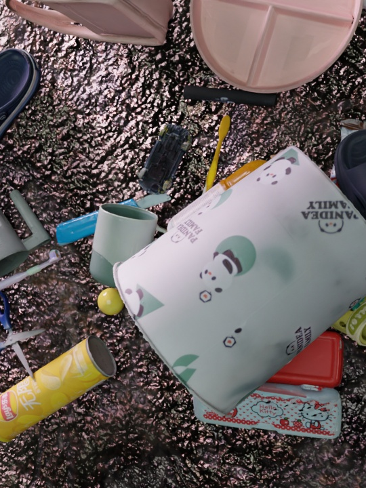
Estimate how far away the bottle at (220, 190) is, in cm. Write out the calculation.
Edges: (167, 229), (260, 160)
True span ≈ 15.6 cm
Span in the image = √((260 − 167)² + (229 − 160)²) = 116 px
Focal length ≈ 620 px
Depth = focal length × true span ÷ span in the image = 620 × 15.6 ÷ 116 = 83.4 cm
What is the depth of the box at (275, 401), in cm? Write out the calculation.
Edges: (193, 398), (340, 399)
True span ≈ 20.1 cm
Span in the image = √((340 − 193)² + (399 − 398)²) = 147 px
Depth = focal length × true span ÷ span in the image = 620 × 20.1 ÷ 147 = 84.8 cm
